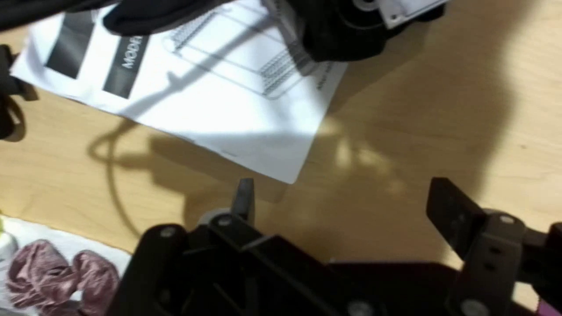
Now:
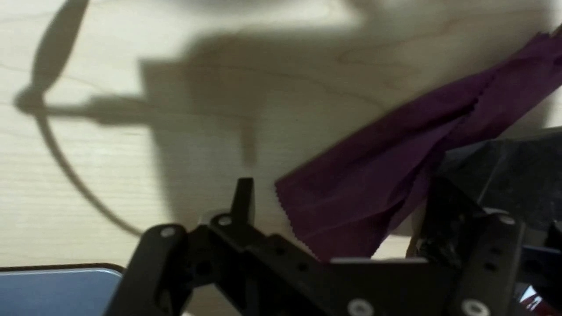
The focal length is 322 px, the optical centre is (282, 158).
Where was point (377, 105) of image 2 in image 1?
out of view
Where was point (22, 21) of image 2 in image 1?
[492, 177]
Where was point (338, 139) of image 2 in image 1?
out of view
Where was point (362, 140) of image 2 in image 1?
out of view
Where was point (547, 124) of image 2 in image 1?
out of view
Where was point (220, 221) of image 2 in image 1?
on the gripper
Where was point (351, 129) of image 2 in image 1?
out of view
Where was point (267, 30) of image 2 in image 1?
out of view
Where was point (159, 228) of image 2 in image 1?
on the gripper
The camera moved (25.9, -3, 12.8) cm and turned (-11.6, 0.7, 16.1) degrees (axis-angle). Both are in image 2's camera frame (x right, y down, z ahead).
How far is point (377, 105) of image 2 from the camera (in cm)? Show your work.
Match in image 1: out of view, so can't triangulate
Estimated depth ≈ 16.2 cm
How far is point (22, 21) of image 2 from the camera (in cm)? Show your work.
Match in image 1: (492, 177)
Lens distortion: small
Without the rotation = (492, 177) rotated by (11.6, -0.7, -16.1) degrees = (480, 52)
Disparity in x = 480 − 22 = 458 px
Pixels from centre = 480 − 282 = 198 px
Depth = (focal length × move right − pixels from centre × move ahead) / disparity = (322 × 25.9 − 198 × 12.8) / 458 = (8339.8 − 2534.4) / 458 = 5805.4 / 458 = 12.7 cm
